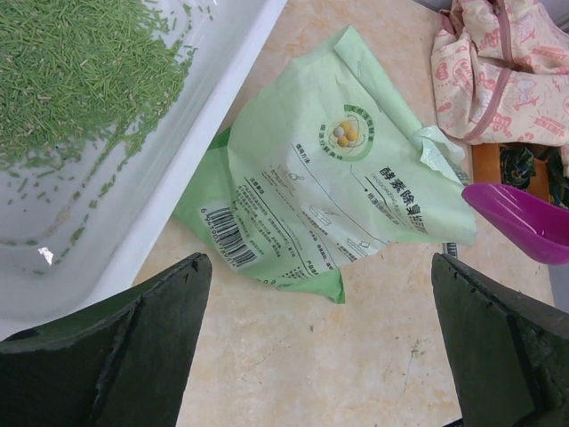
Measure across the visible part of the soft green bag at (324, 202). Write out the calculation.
True size: about 20.9 cm
Edges: (245, 274), (417, 119)
Size in the image = sqrt((417 - 245)^2 + (274 - 119)^2) = 232 px
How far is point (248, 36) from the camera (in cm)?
29.9
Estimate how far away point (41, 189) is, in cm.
32.5
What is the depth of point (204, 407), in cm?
37.0
